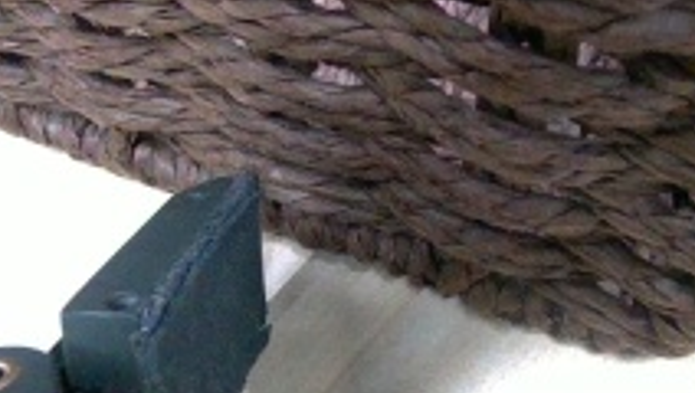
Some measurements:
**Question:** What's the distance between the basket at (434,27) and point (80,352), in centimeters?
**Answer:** 4.1

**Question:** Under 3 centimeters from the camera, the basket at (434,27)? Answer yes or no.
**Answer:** no

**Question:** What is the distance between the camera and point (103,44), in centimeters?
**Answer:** 9.4

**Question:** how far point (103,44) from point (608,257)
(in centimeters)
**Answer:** 6.7

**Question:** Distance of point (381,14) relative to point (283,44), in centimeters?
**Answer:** 1.4

